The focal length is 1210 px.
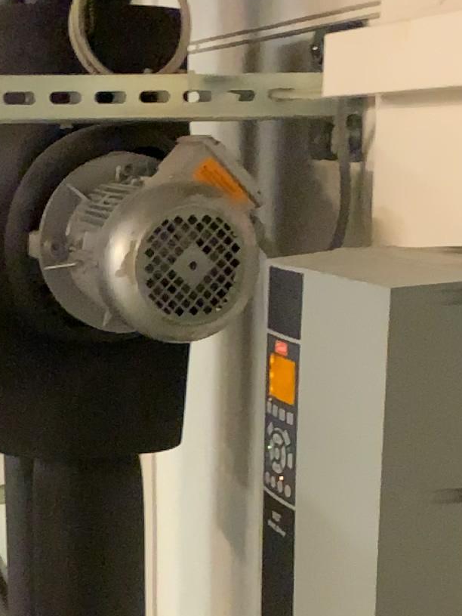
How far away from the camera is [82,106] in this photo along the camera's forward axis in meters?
1.35

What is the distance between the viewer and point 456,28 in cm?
99

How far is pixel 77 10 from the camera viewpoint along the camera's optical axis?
139 cm

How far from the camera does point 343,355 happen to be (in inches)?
34.6

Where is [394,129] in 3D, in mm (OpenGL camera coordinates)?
(154, 167, -1187)

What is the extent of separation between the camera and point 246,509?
1.64 meters

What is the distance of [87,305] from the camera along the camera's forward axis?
119cm

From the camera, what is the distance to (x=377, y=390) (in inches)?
32.6

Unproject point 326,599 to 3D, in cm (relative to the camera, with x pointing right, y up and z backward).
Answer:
(7, -22, -92)

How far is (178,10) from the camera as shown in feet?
6.24

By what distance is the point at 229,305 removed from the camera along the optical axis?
158 cm
